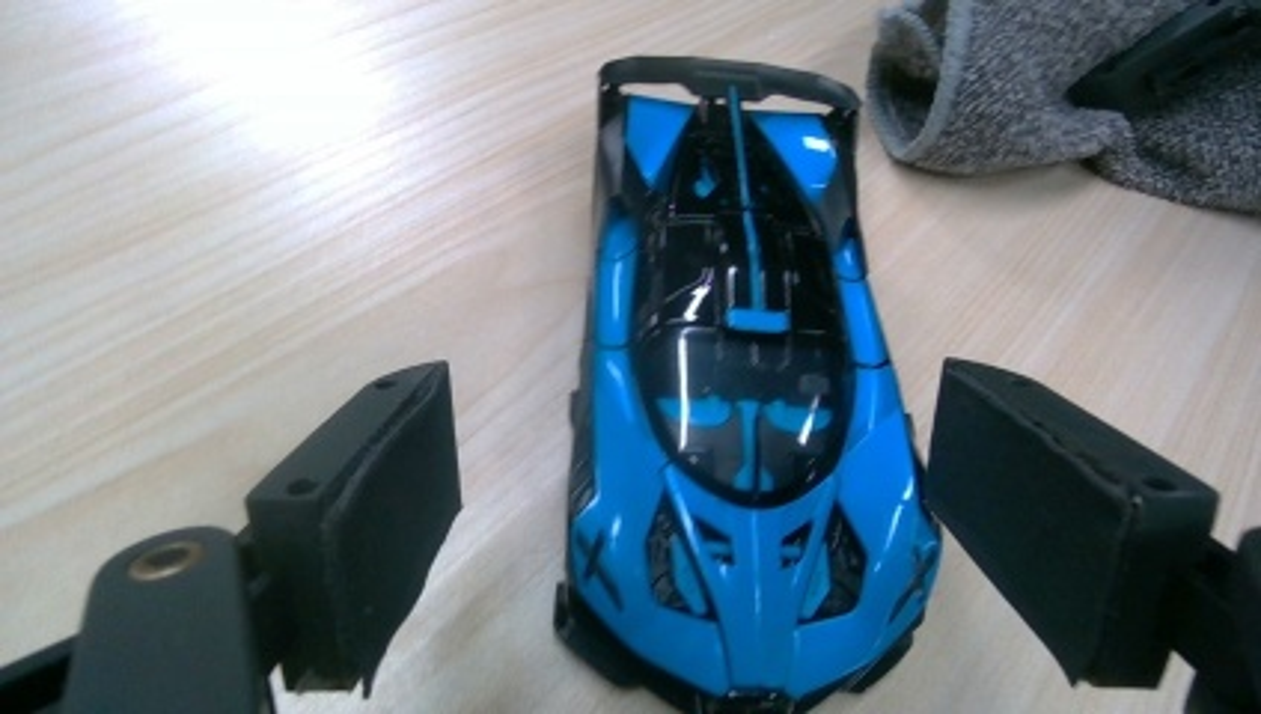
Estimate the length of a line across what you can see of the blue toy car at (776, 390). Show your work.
Physical size: about 6.3 cm
Endpoints: (580, 375), (900, 400)
Size in the image = sqrt((900 - 580)^2 + (400 - 375)^2) = 321 px
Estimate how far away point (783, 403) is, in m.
0.121
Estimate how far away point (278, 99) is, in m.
0.196
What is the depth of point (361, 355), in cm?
14.8
